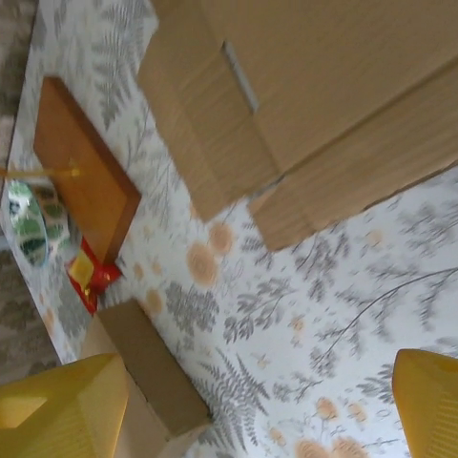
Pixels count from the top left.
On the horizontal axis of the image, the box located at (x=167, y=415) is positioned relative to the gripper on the left.
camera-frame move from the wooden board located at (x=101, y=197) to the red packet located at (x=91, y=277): 35 mm to the left, 95 mm down and 52 mm forward
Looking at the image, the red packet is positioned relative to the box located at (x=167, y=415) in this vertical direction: up.
